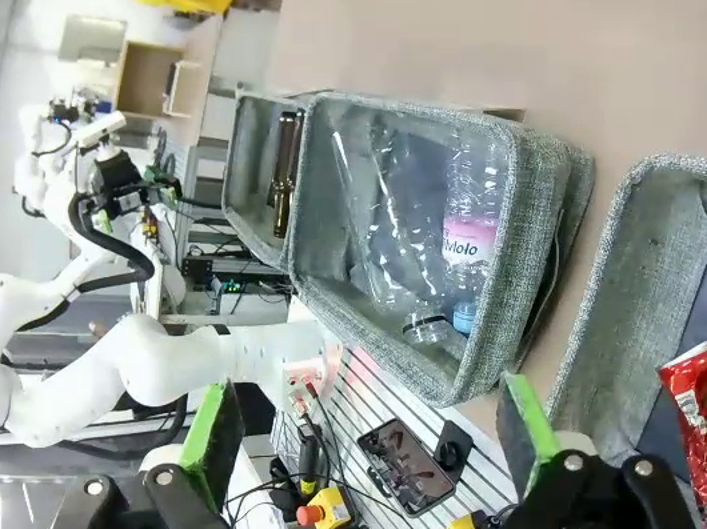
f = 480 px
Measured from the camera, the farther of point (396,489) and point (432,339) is point (396,489).
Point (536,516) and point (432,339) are 34.8 cm apart.
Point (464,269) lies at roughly 37.5 cm from the camera.
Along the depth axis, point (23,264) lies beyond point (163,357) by 325.6 cm.
